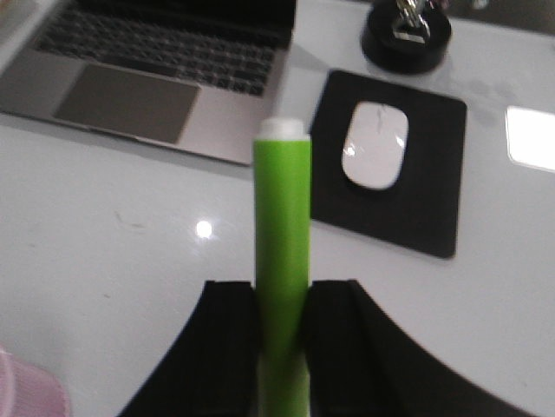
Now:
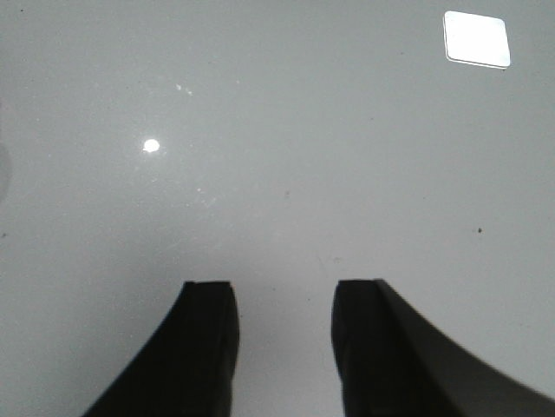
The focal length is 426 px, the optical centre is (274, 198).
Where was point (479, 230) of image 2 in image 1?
out of view
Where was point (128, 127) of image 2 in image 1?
out of view
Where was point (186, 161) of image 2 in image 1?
out of view
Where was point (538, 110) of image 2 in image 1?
out of view
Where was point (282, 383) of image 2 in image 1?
out of view
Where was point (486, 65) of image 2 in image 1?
out of view
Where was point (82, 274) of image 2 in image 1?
out of view
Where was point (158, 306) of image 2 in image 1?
out of view
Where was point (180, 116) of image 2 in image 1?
out of view
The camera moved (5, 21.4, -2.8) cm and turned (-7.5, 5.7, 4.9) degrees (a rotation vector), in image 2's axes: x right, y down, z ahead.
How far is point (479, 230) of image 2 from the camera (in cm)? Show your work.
Same point in image 1: out of view, so can't triangulate
Estimated depth ≈ 33.2 cm
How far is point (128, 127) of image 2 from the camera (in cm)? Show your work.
Same point in image 1: out of view, so can't triangulate
Estimated depth ≈ 34.3 cm
